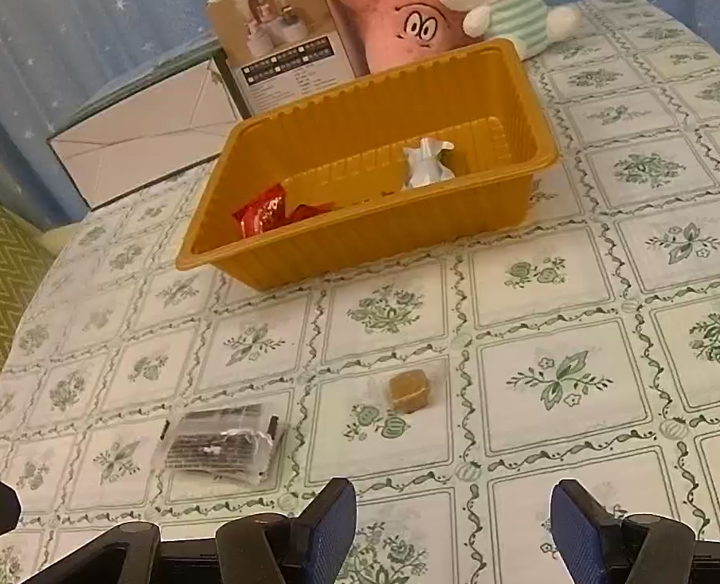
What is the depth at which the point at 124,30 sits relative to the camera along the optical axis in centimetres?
100.4

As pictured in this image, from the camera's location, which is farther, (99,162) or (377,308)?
(99,162)

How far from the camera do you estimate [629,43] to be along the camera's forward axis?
1.833 ft

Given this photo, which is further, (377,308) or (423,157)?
(423,157)

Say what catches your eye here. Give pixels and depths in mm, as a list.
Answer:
- red packet (260, 214): 436 mm
- dark bar (221, 446): 329 mm
- small brown candy (409, 391): 319 mm
- orange tray (264, 270): 434 mm

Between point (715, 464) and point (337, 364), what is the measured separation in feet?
0.746

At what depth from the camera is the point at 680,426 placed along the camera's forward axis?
24.5 centimetres

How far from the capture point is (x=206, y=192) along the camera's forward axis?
0.478m

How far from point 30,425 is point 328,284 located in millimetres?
300

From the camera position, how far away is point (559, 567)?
222 mm

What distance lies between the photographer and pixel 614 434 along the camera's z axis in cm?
25.7

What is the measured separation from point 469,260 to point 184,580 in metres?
0.330

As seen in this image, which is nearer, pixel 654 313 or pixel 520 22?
pixel 654 313

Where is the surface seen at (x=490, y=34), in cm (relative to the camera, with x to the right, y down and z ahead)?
(12.7, -27.4, 57.6)

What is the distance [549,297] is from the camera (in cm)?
33.9

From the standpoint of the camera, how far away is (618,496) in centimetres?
23.4

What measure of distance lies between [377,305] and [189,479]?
16.6 cm

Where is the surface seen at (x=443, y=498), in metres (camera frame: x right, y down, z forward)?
(0.039, 0.099, 0.272)
